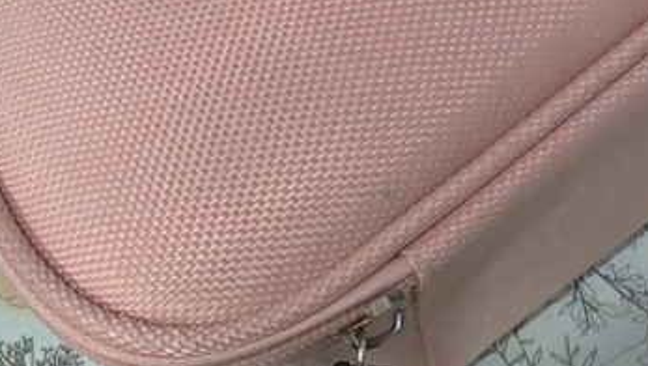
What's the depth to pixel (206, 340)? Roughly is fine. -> 13 cm.
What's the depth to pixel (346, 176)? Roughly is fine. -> 13 cm.
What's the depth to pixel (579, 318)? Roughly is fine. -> 21 cm.
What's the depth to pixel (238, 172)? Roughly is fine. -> 13 cm.
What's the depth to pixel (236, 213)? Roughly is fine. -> 13 cm.
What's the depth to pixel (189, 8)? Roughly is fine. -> 14 cm.
